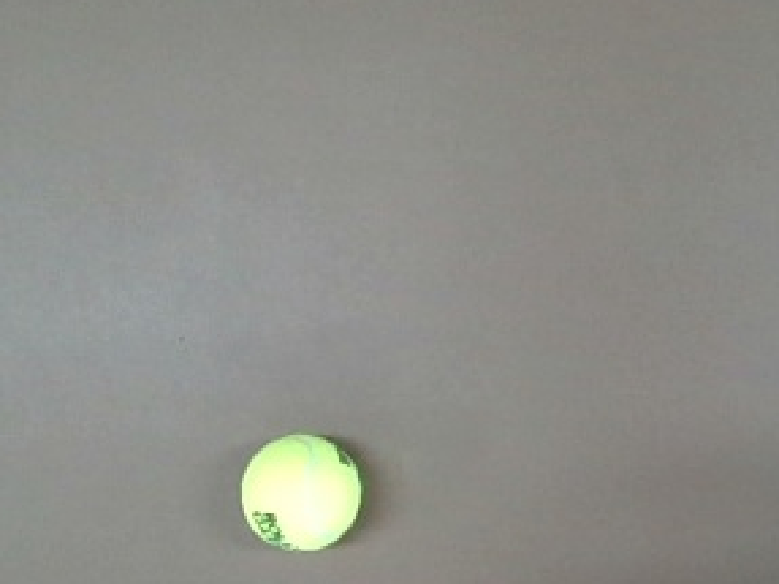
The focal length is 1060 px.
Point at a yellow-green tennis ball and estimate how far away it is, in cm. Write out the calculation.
Position in the image: (299, 482)
Edge pixels: (242, 493), (359, 493)
Apparent span = 359 - 242 = 117 px
Physical span ≈ 6.6 cm
Depth = focal length · physical span / apparent span = 1060 · 6.6 / 117 = 59.8 cm
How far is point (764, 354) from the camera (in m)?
0.64
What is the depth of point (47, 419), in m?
0.64
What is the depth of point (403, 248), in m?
0.64
